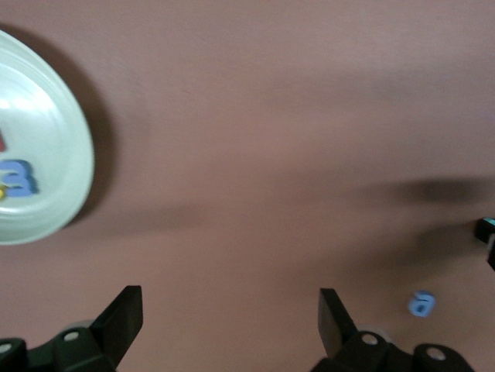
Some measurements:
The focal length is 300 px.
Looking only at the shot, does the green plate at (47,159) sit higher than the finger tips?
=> Yes.
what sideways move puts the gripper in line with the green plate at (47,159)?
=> Left by 0.186 m.
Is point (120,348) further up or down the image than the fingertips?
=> Down.
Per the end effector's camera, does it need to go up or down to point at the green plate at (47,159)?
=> Up.
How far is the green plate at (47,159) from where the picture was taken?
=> 0.288 m.
